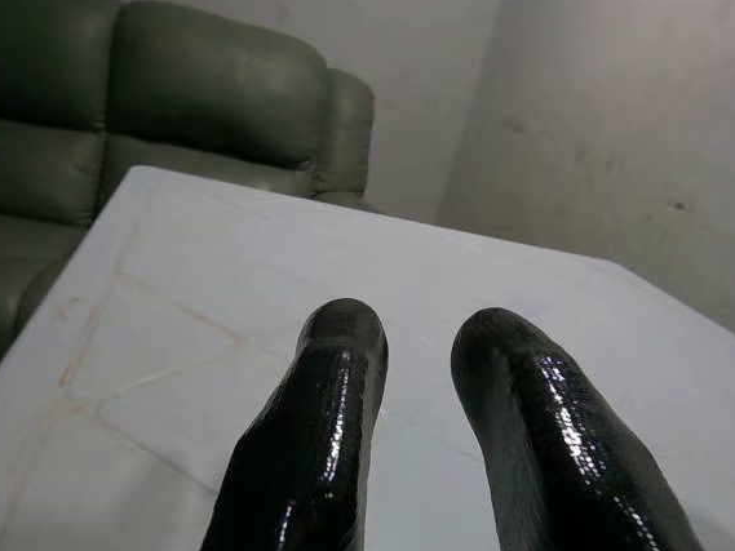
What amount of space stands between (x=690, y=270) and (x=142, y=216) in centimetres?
89.3

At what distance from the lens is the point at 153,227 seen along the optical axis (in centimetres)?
48.8

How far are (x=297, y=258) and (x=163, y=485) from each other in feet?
1.033

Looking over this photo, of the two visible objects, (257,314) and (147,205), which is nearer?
(257,314)

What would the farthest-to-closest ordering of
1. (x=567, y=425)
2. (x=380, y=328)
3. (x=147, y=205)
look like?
(x=147, y=205) → (x=380, y=328) → (x=567, y=425)

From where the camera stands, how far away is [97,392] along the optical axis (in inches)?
10.35

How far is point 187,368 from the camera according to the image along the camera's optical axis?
30.2cm

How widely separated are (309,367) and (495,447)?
0.033m

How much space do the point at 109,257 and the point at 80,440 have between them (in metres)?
0.208

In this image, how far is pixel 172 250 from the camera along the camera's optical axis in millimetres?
452

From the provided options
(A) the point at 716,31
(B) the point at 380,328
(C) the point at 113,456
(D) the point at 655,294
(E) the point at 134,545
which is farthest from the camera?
(A) the point at 716,31

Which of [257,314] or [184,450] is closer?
[184,450]

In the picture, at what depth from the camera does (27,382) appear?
0.256m

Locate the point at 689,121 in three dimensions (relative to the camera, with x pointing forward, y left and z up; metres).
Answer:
(0.951, -0.597, 0.286)

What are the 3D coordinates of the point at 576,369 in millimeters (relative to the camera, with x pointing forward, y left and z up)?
(76, -31, -14)

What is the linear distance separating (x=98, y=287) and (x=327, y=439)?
1.141 feet

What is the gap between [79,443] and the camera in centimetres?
22.9

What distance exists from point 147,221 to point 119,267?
0.120 metres

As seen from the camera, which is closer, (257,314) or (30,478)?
(30,478)

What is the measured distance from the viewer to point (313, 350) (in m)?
0.077

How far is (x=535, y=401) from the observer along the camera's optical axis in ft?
0.224

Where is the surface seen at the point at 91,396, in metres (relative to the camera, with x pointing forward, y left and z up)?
(0.259, 0.136, -0.060)

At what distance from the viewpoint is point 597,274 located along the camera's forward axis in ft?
2.620
